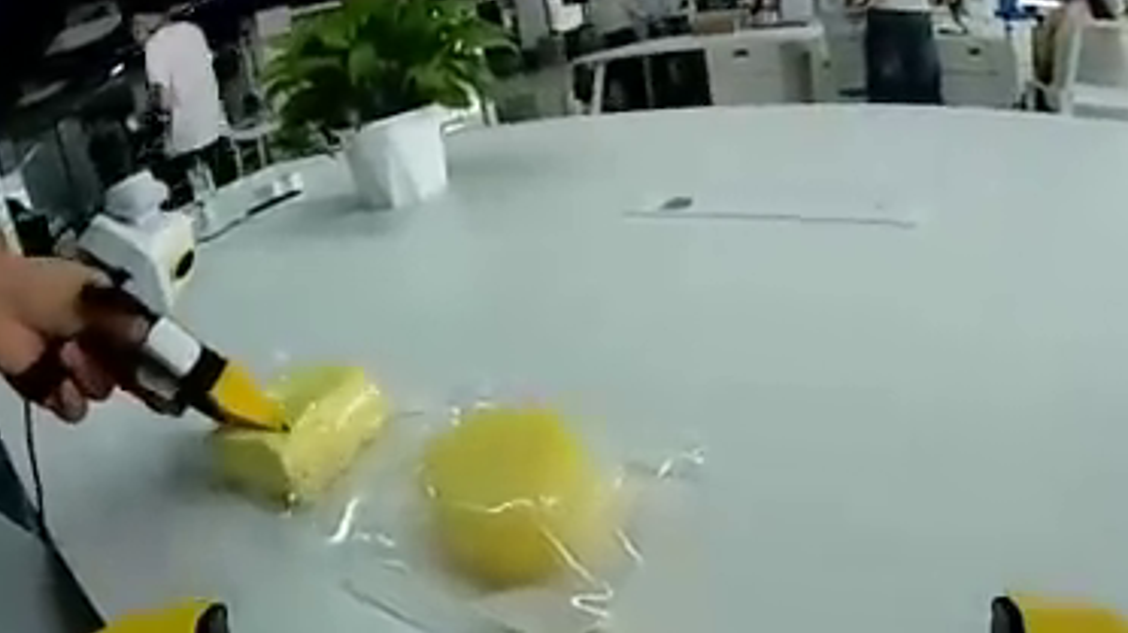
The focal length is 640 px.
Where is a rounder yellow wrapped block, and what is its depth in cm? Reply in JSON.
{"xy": [517, 498], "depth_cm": 24.0}
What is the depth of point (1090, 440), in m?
0.244
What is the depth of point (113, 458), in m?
0.372
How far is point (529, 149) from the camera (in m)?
1.103
